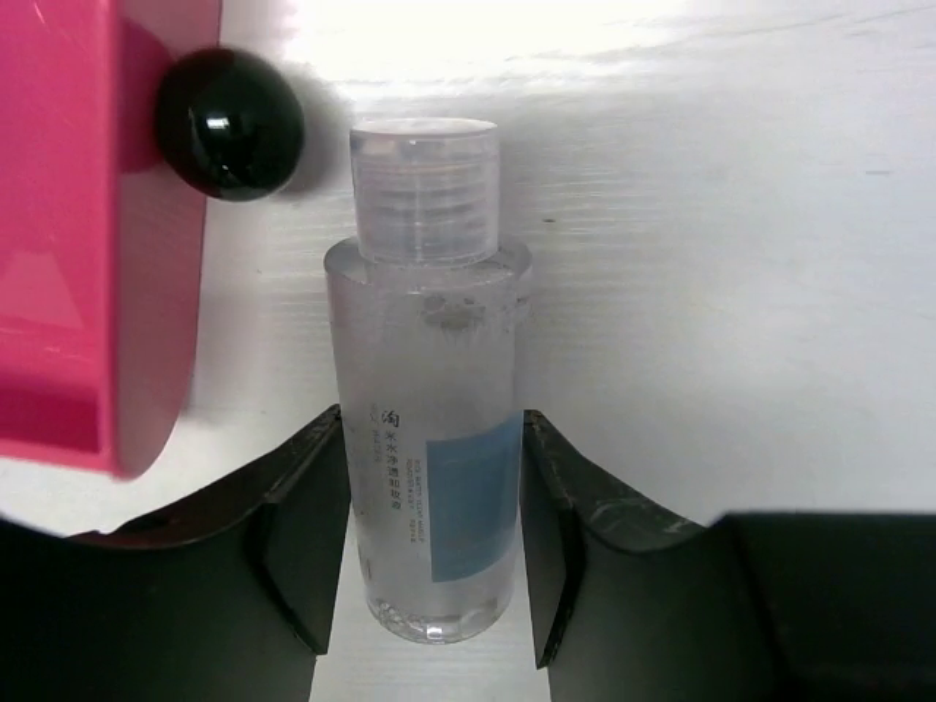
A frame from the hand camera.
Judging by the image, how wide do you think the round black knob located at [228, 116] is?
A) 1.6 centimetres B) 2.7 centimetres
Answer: B
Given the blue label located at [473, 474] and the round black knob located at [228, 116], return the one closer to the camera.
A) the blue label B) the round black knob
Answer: B
